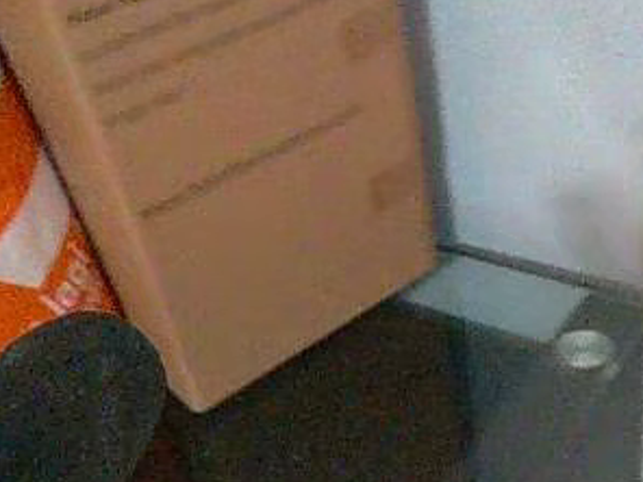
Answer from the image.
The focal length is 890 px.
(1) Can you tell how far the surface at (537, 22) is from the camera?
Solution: Around 46 cm.
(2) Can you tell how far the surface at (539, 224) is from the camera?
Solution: Around 54 cm.
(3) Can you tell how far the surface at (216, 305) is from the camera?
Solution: Around 45 cm.
